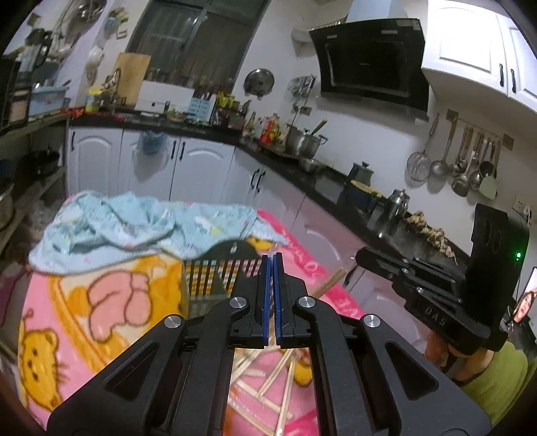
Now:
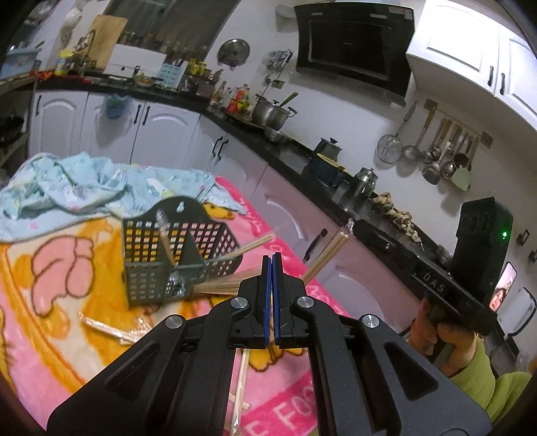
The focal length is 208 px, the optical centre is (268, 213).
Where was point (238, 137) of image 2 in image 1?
[274, 168]
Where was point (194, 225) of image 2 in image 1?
[245, 262]
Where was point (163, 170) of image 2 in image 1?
[207, 207]
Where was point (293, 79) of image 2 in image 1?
[319, 105]
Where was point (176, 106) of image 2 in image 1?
[211, 140]
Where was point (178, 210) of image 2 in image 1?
[232, 250]
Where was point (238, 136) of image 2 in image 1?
[274, 168]
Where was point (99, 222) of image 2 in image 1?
[152, 258]
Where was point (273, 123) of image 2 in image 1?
[306, 152]
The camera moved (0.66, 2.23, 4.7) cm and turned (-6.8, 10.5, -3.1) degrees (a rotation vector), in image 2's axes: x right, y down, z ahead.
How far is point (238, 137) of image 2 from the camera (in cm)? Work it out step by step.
In image 1: (274, 168)
Lens distortion: small
Without the rotation = (274, 168) rotated by (6.8, -10.5, 3.1) degrees = (238, 140)
Parallax in y = 140 − 137 = 3 px, too small to triangulate
Estimated depth ≈ 93.6 cm
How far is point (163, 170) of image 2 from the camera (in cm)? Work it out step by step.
In image 1: (207, 207)
Lens distortion: too large to triangulate
Estimated depth ≈ 61.6 cm
